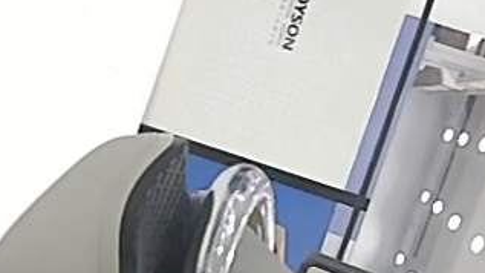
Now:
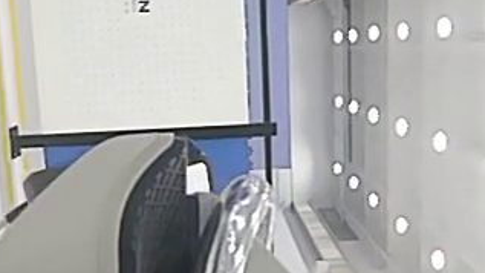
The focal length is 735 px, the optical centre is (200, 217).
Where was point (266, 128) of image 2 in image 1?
[359, 200]
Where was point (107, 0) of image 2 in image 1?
[257, 26]
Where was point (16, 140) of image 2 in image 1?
hidden
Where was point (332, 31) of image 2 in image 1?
[445, 127]
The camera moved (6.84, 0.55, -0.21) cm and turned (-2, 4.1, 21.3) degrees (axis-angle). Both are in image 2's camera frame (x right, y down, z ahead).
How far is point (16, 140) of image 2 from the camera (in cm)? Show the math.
Same point in image 1: hidden, so can't triangulate
Estimated depth ≈ 344.1 cm
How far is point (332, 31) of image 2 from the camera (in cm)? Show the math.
Same point in image 1: (445, 127)
Lens distortion: small
Corrected for the turn = (445, 127) rotated by (2, -4.1, -21.3) degrees = (337, 31)
Disparity in x = 337 - 332 = 5 px, too small to triangulate
Estimated depth ≈ 699.4 cm
